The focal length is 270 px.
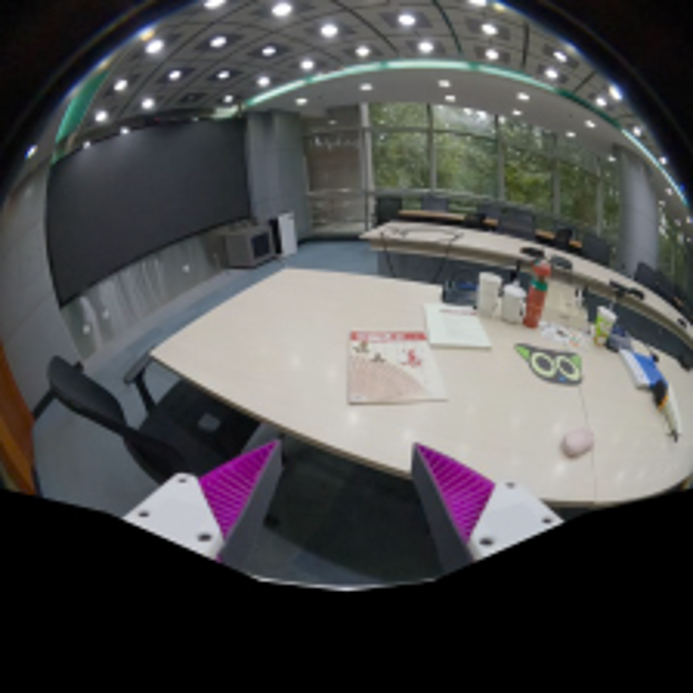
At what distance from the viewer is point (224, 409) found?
0.943 meters

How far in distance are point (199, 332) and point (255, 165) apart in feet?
14.263

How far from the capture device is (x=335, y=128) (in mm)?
4120

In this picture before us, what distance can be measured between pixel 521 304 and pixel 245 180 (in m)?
4.719

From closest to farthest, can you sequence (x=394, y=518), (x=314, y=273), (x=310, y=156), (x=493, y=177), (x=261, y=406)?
(x=261, y=406), (x=394, y=518), (x=314, y=273), (x=493, y=177), (x=310, y=156)

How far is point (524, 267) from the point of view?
161.3 centimetres

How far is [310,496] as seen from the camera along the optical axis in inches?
41.99

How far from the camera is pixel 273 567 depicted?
2.487 ft

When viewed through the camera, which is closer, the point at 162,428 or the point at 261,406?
the point at 261,406

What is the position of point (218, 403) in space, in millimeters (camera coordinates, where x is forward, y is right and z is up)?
(971, -511, -230)

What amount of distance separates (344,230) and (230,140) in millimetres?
2985

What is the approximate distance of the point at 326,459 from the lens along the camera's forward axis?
4.067 feet

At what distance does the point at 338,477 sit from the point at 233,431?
0.557 m

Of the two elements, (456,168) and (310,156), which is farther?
(310,156)

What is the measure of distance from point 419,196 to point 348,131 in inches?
78.33

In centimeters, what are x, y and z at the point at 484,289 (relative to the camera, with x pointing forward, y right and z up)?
(78.1, 44.2, 18.2)

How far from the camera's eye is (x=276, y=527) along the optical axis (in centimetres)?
92.8

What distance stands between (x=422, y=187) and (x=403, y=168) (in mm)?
527

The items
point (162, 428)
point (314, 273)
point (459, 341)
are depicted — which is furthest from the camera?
point (314, 273)

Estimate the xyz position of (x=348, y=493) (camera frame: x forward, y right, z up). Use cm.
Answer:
(107.8, 0.5, -65.7)

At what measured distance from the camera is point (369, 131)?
4086 mm

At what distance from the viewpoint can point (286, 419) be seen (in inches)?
20.87

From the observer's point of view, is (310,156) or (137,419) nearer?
(137,419)
